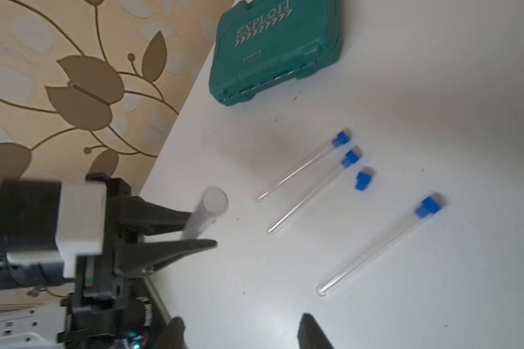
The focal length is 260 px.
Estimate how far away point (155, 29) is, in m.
0.627
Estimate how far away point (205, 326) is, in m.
0.422
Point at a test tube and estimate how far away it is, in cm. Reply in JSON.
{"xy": [428, 207], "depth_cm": 27.2}
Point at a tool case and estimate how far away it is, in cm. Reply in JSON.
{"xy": [279, 35], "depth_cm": 41.5}
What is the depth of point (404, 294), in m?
0.270
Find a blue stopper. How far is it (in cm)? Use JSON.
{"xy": [341, 139], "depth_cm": 35.3}
